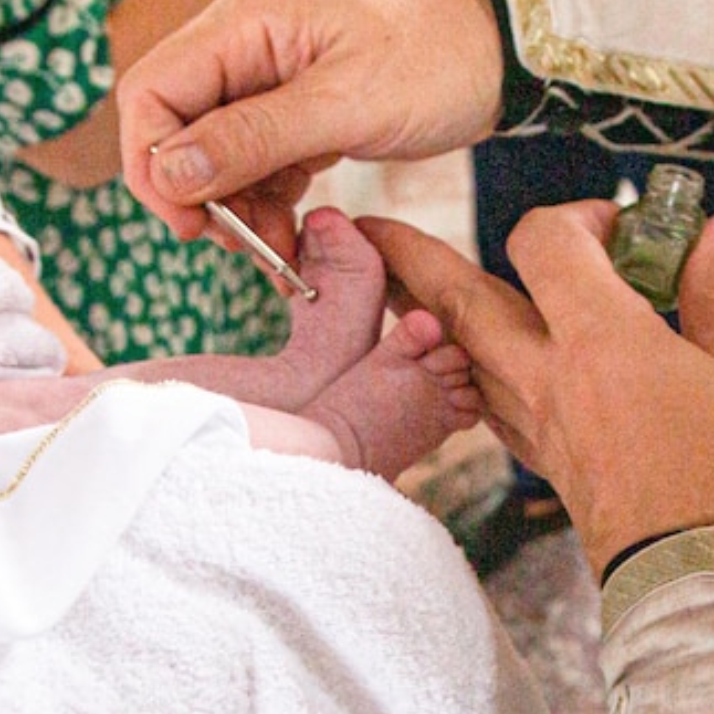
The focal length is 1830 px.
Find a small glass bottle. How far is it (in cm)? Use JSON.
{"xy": [659, 235], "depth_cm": 75.9}
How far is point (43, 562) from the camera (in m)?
0.619
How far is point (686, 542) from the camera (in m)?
0.654
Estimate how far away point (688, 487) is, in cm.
66.8
